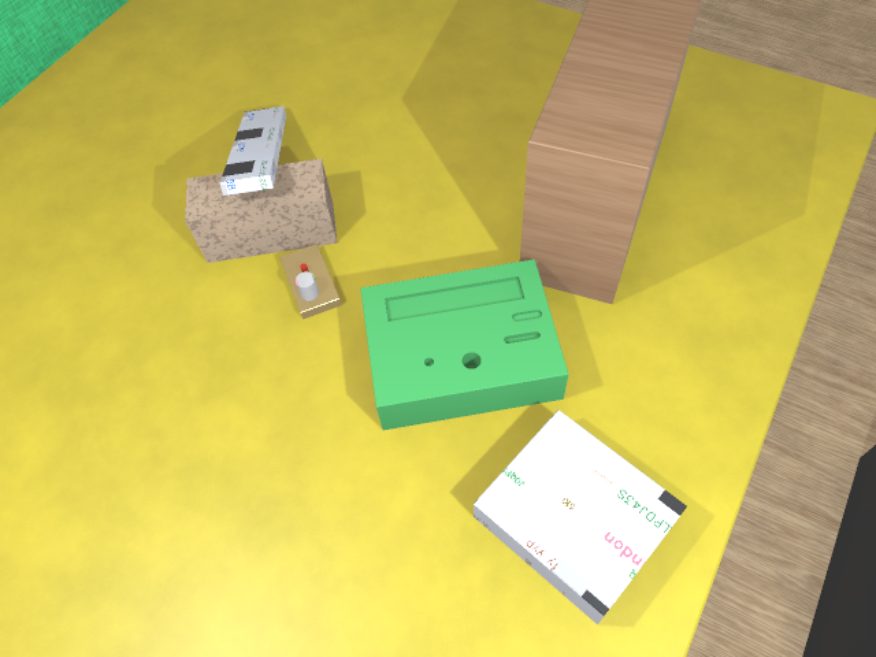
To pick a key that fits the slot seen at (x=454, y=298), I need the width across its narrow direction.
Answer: 0.023 m
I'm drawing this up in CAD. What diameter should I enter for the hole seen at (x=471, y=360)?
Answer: 0.015 m
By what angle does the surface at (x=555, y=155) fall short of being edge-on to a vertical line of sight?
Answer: 1 degree
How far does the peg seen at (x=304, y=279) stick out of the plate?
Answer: 0.021 m
